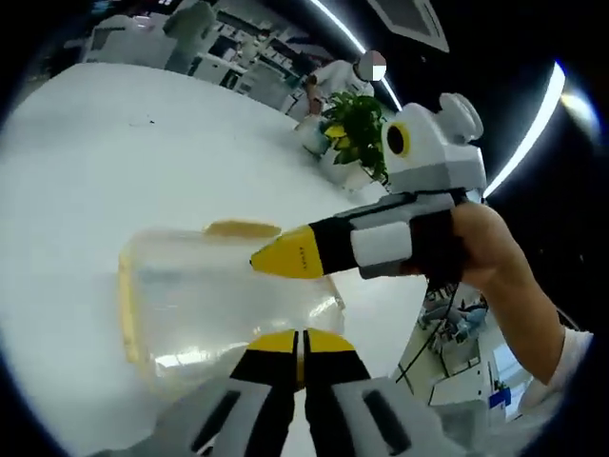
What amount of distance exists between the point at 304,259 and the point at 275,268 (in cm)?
1.8

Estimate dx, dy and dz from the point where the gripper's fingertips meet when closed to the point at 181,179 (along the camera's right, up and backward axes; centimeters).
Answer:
(-16.5, 13.0, -11.2)

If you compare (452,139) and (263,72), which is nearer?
(452,139)

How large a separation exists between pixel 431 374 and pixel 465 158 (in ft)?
9.79

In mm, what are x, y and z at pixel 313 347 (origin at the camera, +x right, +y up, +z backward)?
(6, -55, -88)

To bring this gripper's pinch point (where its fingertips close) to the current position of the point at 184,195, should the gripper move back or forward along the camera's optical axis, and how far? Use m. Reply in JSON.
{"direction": "forward", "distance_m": 0.100}

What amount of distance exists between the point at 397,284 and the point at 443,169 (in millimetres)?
487

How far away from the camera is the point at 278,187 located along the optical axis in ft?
1.30

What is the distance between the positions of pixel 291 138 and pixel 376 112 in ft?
1.12

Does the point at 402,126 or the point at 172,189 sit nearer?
the point at 402,126

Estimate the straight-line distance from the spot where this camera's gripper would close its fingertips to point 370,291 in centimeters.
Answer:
30.2

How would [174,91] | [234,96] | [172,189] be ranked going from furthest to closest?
[234,96] > [174,91] > [172,189]

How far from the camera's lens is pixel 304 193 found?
460 millimetres

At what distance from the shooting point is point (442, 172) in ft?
0.29

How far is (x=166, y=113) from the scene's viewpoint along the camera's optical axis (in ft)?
0.98

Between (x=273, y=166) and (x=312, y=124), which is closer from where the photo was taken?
(x=273, y=166)

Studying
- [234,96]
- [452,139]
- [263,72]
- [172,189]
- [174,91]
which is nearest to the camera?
[452,139]

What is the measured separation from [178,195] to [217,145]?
184 mm

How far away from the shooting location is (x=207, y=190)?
260mm

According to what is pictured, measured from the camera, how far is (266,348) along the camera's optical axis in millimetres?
86

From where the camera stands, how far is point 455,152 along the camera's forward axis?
8.0 centimetres

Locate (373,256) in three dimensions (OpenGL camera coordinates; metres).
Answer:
(0.036, -0.010, -0.095)

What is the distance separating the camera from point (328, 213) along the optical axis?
0.47m

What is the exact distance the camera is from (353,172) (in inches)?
24.72

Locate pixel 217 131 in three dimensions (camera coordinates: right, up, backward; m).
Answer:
(-0.191, 0.236, -0.382)

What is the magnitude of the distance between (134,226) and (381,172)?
0.66 m

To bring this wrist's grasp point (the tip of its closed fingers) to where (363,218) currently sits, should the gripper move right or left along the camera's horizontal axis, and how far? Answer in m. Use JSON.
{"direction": "right", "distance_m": 0.035}
